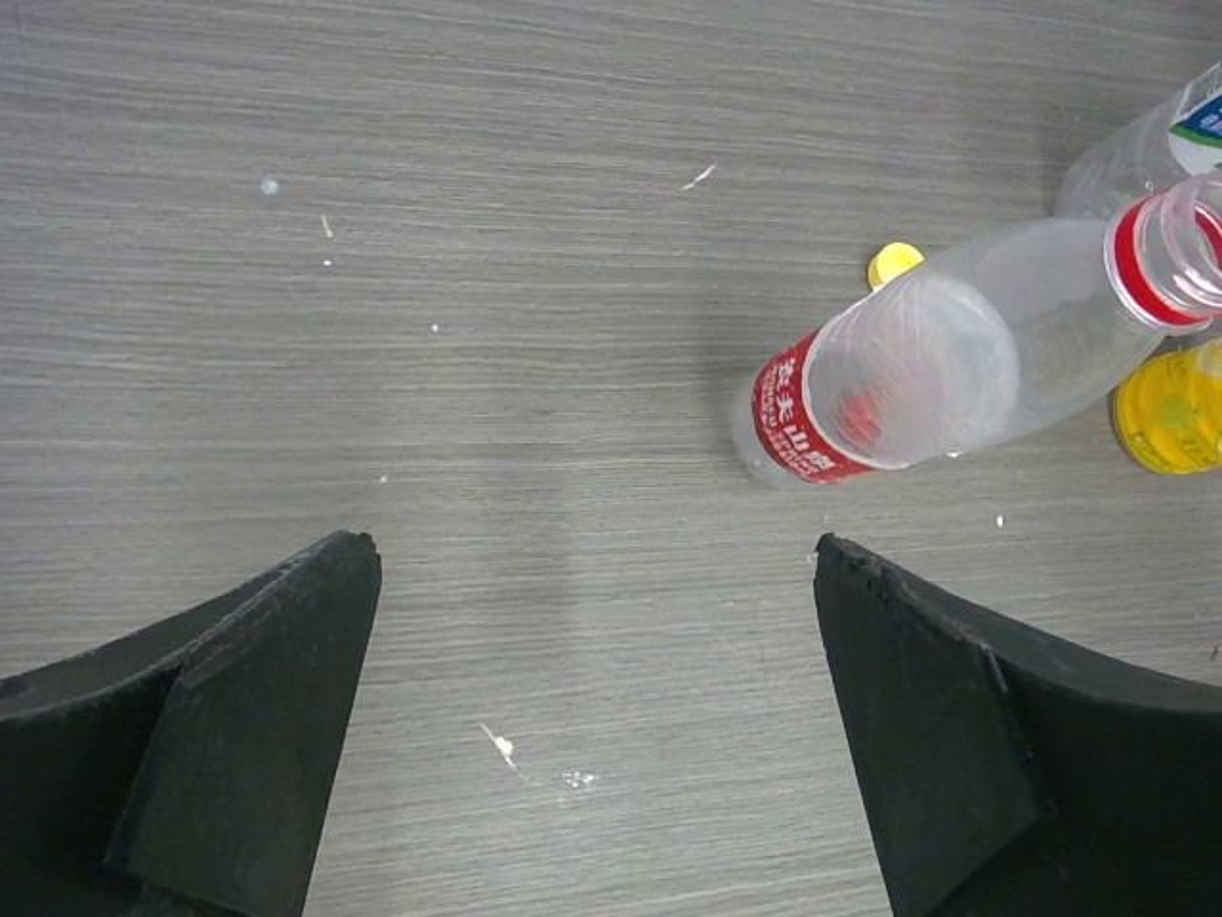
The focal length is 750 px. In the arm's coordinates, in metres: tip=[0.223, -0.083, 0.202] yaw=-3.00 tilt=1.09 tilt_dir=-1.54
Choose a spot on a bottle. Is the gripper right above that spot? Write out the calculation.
Bottle: pixel (1016, 325)
Spot straight below the gripper: (507, 586)
Gap right in the picture ≈ 0.113 m
Gap up in the picture ≈ 0.061 m
Picture right, in the arm's axes = (cos(yaw), sin(yaw)) = (cos(-3.00), sin(-3.00)) = (-0.990, -0.141)
Picture up, in the arm's axes = (-sin(yaw), cos(yaw)) = (0.141, -0.990)
Move = gap right × picture right + gap up × picture up = 0.113 × (-0.990, -0.141) + 0.061 × (0.141, -0.990) = (-0.103, -0.076) m
Target = tip + move = (0.223, -0.083) + (-0.103, -0.076) = (0.120, -0.159) m
Distance to move = √((-0.103)² + (-0.076)²) = 0.128 m
Lined up (within 0.02 m)? 0.128 ≥ 0.02, so no
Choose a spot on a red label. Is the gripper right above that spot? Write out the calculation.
Red label: pixel (787, 430)
Spot straight below the gripper: (507, 586)
Gap right in the picture ≈ 0.102 m
Gap up in the picture ≈ 0.059 m
Picture right, in the arm's axes = (cos(yaw), sin(yaw)) = (cos(-3.00), sin(-3.00)) = (-0.990, -0.141)
Picture up, in the arm's axes = (-sin(yaw), cos(yaw)) = (0.141, -0.990)
Move = gap right × picture right + gap up × picture up = 0.102 × (-0.990, -0.141) + 0.059 × (0.141, -0.990) = (-0.093, -0.073) m
Target = tip + move = (0.223, -0.083) + (-0.093, -0.073) = (0.130, -0.156) m
Distance to move = √((-0.093)² + (-0.073)²) = 0.118 m
Lined up (within 0.02 m)? 0.118 ≥ 0.02, so no
